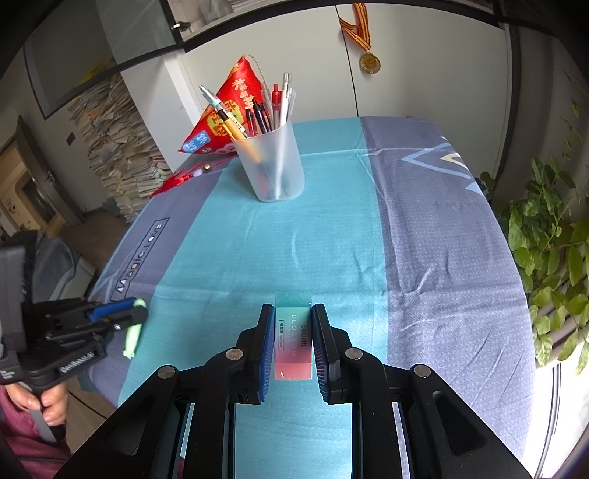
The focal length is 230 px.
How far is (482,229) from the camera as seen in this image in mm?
182

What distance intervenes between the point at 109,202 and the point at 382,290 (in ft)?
7.05

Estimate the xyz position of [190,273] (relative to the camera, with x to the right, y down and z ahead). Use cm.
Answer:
(-11.9, 2.6, 24.4)

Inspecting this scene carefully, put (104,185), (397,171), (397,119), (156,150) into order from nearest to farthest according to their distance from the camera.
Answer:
(397,171)
(397,119)
(156,150)
(104,185)

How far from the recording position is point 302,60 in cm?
47.7

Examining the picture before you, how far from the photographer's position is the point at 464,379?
0.362ft

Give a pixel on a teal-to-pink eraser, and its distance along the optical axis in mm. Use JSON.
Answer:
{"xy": [293, 337], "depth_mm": 113}

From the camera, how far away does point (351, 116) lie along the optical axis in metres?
0.59

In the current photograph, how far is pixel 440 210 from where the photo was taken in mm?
213

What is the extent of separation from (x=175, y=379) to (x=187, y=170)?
1.597 feet

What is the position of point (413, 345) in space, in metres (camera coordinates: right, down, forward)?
(0.089, 0.070, 0.141)

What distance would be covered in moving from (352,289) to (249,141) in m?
0.18

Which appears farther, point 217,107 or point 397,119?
point 397,119

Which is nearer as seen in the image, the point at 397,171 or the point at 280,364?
the point at 280,364

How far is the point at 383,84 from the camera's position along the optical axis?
0.48 meters

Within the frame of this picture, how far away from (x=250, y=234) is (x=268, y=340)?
0.18 m

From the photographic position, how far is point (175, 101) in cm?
57.9

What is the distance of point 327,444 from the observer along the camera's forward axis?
0.369 feet
